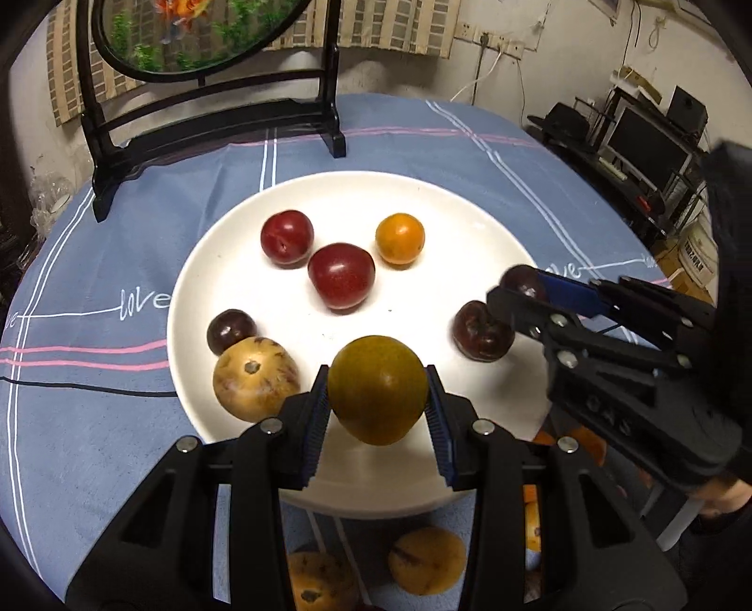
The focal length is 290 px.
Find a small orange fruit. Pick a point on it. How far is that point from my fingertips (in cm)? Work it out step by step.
Where the fingertips would meet: at (375, 373), depth ≈ 13.1 cm
Small orange fruit: at (400, 238), depth ≈ 19.3 cm
Ahead = object depth − fingertip depth = 19.3 − 13.1 = 6.2 cm
Right of the fingertips ≈ 1.7 cm
Down from the fingertips ≈ -7.6 cm
Total distance = √(ahead² + right² + down²) = √(6.2² + 1.7² + (-7.6)²) = 10.0 cm
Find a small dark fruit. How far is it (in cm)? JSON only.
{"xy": [231, 329], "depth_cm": 14.2}
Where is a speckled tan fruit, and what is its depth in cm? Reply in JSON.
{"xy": [255, 379], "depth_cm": 12.3}
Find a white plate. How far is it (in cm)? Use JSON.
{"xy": [470, 221], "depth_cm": 23.1}
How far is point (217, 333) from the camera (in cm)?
14.1
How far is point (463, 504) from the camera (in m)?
0.127
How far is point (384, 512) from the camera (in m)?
0.100
